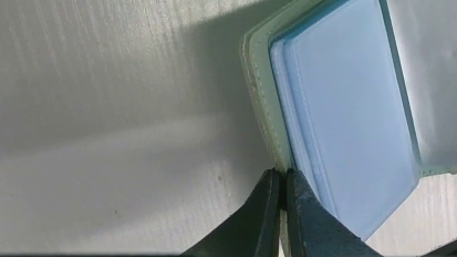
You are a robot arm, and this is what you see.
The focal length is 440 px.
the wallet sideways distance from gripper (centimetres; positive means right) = 6
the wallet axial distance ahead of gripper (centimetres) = 5
